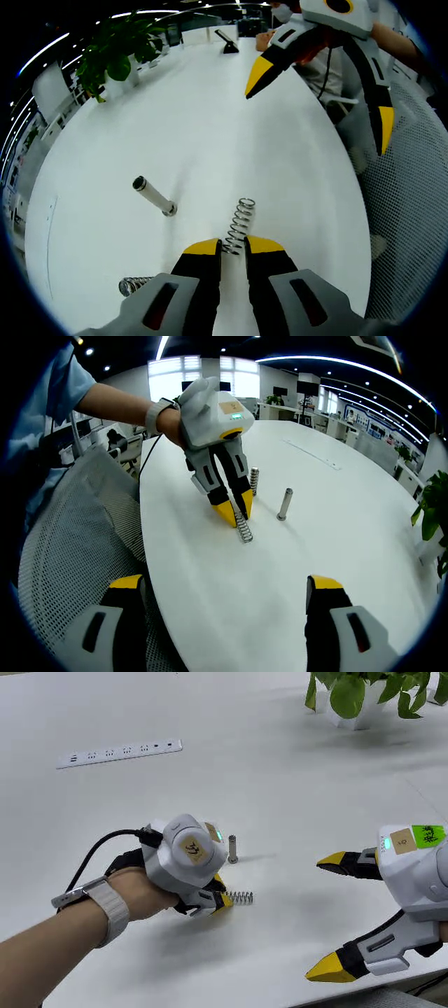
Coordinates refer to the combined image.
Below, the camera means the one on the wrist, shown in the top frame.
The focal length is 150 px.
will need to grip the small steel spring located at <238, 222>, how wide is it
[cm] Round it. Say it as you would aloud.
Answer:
Two centimetres.
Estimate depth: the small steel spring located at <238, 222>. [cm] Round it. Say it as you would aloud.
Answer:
Thirteen centimetres.
